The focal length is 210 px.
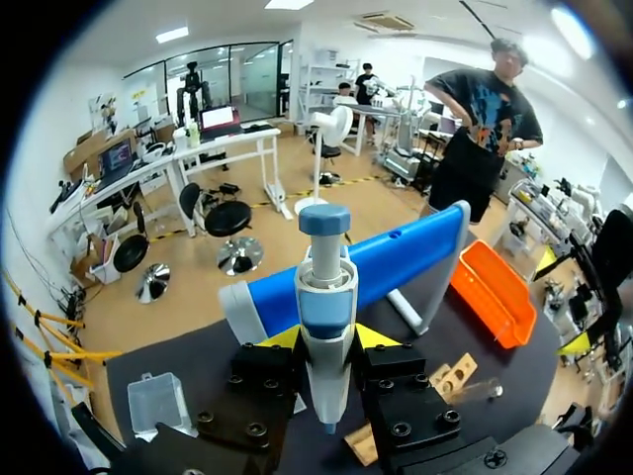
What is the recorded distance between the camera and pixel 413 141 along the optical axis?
2.597 meters

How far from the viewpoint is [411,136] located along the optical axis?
2.390 meters

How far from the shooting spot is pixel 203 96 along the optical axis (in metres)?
1.765

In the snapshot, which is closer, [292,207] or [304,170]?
[292,207]

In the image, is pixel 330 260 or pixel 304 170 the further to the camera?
pixel 304 170

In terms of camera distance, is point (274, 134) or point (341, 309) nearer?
point (341, 309)

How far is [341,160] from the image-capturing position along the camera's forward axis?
279.2 centimetres

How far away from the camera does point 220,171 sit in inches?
95.29

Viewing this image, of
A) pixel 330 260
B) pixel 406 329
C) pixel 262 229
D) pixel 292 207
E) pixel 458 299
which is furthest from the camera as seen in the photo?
pixel 292 207

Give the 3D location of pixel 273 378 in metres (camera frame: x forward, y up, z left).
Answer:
(0.071, -0.053, 0.021)

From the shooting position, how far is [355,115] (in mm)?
3178

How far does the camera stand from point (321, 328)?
3.10 inches

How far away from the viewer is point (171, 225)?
5.418 ft

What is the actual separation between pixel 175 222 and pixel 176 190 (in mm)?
639

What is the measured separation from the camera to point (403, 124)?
2325 millimetres

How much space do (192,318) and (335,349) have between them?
54.91 inches

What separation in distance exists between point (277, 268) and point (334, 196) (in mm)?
1041

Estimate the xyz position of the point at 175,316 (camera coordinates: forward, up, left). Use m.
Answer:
(1.083, -0.457, 1.005)

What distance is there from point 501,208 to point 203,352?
3910mm

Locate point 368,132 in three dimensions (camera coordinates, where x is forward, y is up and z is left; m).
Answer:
(3.405, 2.130, -0.777)

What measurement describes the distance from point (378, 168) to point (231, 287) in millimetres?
2931

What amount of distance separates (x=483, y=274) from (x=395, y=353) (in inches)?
23.31

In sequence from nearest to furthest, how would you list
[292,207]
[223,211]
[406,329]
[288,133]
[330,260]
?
[330,260] < [406,329] < [223,211] < [292,207] < [288,133]
